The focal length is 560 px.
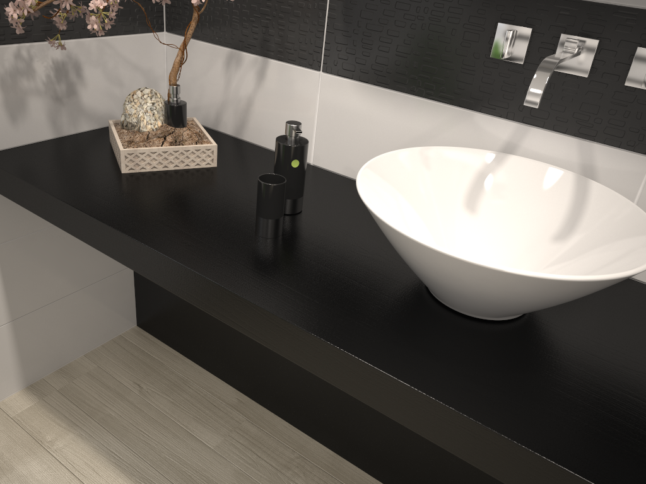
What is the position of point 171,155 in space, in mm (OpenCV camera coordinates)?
(-417, -187, 1544)

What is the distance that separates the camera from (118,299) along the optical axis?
212 centimetres

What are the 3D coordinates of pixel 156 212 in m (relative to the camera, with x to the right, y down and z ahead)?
(-0.39, -0.03, 1.33)

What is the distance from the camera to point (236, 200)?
4.67 feet

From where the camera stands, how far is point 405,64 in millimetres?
1422

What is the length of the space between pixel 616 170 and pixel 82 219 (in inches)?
47.5

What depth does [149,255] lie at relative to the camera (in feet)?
3.91

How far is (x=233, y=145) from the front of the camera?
70.1 inches

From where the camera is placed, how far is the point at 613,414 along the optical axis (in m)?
0.88

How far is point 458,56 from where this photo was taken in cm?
134

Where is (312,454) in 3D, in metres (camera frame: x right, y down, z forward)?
(-0.03, 0.74, 1.78)

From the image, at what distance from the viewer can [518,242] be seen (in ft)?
4.01

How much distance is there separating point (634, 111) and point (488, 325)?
1.82 feet

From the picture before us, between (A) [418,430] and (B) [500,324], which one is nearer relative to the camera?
(A) [418,430]

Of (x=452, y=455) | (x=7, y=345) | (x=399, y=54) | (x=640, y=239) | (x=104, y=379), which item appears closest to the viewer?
(x=640, y=239)

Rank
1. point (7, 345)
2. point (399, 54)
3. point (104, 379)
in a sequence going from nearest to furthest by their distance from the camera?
point (399, 54) → point (7, 345) → point (104, 379)

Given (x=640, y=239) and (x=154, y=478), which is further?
(x=154, y=478)

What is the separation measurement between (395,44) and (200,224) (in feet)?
2.19

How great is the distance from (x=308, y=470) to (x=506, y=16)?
4.57 feet

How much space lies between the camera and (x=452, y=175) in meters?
1.28

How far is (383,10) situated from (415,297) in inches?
29.4

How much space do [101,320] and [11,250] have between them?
50 cm

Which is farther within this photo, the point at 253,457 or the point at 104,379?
the point at 104,379
